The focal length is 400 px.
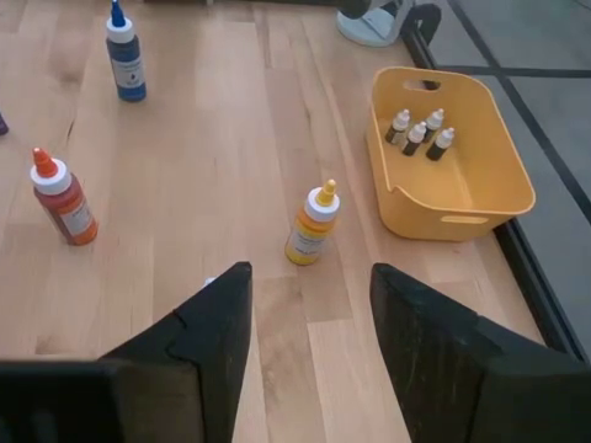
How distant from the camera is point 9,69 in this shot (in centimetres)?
47.3

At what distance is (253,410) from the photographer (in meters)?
0.330

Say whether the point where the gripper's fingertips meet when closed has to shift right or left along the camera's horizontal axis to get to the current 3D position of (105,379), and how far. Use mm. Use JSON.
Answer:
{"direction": "left", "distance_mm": 22}

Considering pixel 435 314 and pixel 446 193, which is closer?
pixel 435 314

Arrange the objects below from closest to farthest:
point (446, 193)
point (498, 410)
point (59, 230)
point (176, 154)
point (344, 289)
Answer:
1. point (498, 410)
2. point (59, 230)
3. point (344, 289)
4. point (176, 154)
5. point (446, 193)

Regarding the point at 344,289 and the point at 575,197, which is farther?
the point at 575,197

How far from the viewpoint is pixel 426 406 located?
76 mm

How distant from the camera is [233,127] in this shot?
1.608ft

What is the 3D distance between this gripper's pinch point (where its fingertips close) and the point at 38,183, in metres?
0.282

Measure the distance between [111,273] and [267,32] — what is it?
435 millimetres

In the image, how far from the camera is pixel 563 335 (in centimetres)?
40.1

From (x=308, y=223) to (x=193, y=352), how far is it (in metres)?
0.288

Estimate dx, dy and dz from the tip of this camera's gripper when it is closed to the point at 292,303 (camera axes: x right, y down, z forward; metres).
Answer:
(-0.008, 0.061, 0.276)

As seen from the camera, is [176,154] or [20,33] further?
[20,33]

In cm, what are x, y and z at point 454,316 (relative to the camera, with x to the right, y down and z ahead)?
(2.9, 1.7, 7.4)

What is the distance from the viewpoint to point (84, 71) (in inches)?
19.45

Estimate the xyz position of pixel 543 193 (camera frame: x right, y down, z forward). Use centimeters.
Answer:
(104.1, -11.7, 172.7)

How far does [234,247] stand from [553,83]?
2.440 meters

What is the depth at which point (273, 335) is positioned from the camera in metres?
0.366

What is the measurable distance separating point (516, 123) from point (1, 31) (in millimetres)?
2065

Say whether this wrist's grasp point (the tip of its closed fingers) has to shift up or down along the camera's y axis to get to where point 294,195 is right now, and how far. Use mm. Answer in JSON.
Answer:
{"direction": "up", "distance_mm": 48}

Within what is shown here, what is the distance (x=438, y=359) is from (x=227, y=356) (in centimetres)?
3.9

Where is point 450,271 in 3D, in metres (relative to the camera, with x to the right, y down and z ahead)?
(0.165, 0.053, 0.438)

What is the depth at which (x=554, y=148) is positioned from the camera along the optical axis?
190.3 cm

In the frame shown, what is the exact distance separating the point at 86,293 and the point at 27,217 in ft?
0.348

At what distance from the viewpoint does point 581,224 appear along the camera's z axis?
5.477 feet

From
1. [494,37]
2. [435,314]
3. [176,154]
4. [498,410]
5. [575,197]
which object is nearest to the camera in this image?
[498,410]
